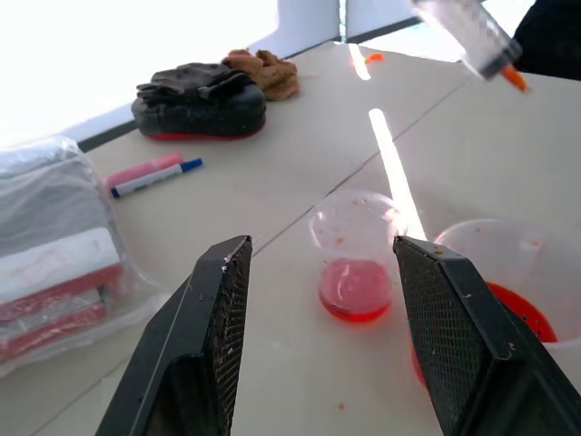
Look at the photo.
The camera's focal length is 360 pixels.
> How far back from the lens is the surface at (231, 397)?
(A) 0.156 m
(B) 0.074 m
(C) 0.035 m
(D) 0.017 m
B
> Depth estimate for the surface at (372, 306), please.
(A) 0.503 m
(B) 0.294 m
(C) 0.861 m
B
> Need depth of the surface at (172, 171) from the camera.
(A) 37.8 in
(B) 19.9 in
B
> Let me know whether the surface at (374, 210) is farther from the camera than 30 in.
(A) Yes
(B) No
B
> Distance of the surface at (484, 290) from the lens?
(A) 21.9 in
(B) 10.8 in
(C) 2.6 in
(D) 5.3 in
C
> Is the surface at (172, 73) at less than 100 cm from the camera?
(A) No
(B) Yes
B
